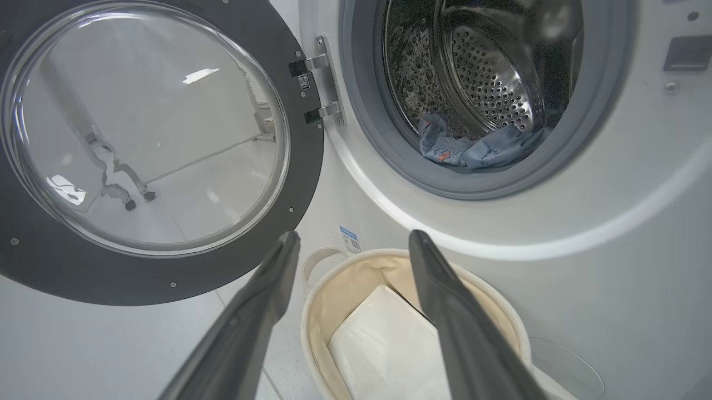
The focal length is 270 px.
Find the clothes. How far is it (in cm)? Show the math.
Position in the image: (472, 152)
Opposite edges: (420, 137), (528, 150)
Apparent size = sqrt((528 - 420)^2 + (150 - 137)^2) = 109 px
True size ≈ 15.9 cm
Depth = focal length * true size / apparent size = 270 * 15.9 / 109 = 39.4 cm
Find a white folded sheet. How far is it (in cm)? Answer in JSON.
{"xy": [384, 344], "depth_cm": 44.0}
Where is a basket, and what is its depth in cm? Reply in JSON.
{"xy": [339, 289], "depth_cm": 45.9}
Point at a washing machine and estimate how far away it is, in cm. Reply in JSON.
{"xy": [612, 250], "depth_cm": 24.3}
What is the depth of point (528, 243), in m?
0.324
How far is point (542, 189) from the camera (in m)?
0.288
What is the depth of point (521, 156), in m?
0.346
